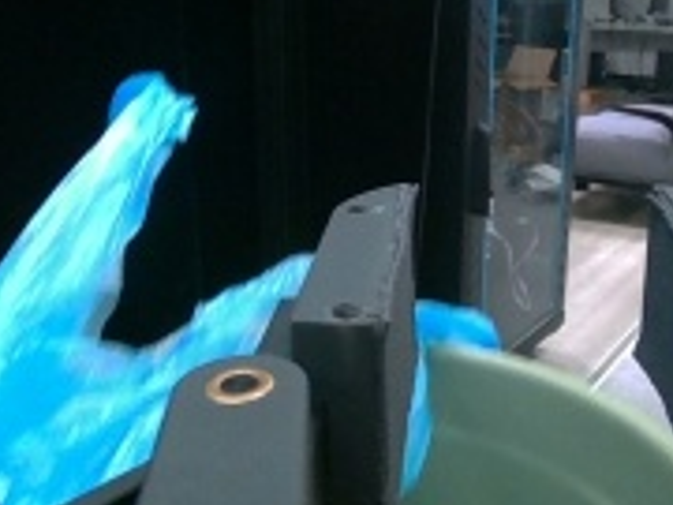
The z-distance from the camera to the spot at 502,271 is 187cm.
The spot at 618,207 has a depth from the camera of 370cm.
The spot at 166,61 lies at roughly 148cm from the camera.
The estimated depth of the spot at 300,222 from the camera is 169cm.
